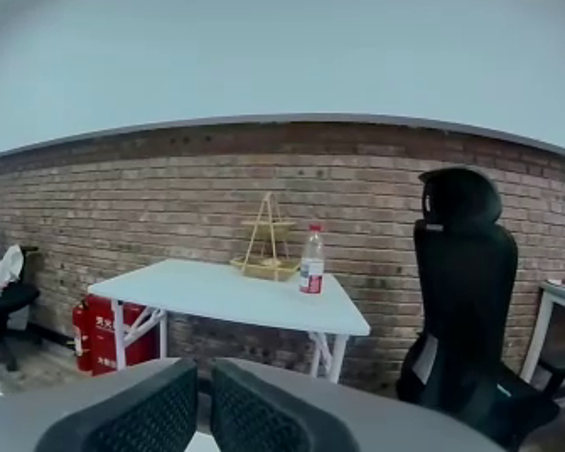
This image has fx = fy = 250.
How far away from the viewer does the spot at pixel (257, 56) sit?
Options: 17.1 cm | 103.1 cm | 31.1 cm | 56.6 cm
103.1 cm
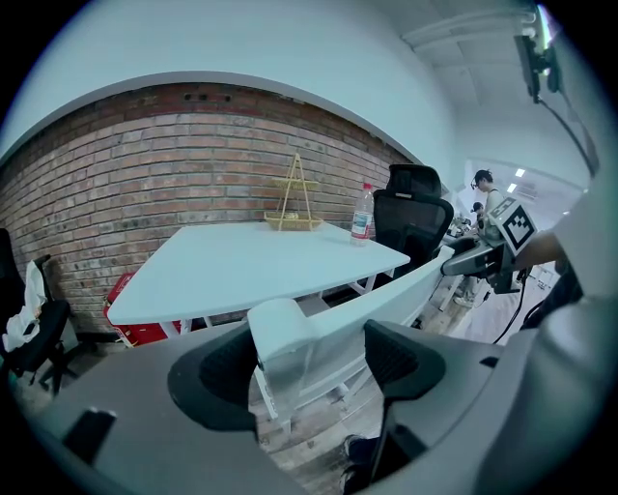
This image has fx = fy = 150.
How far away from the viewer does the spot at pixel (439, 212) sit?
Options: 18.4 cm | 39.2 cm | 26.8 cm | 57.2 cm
57.2 cm
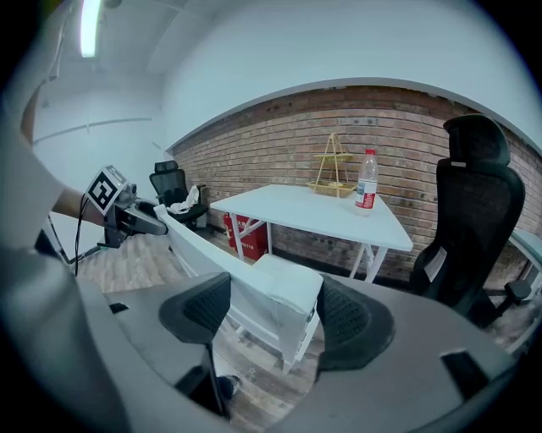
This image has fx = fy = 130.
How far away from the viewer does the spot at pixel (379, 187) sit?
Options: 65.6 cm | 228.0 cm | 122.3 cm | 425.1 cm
65.6 cm
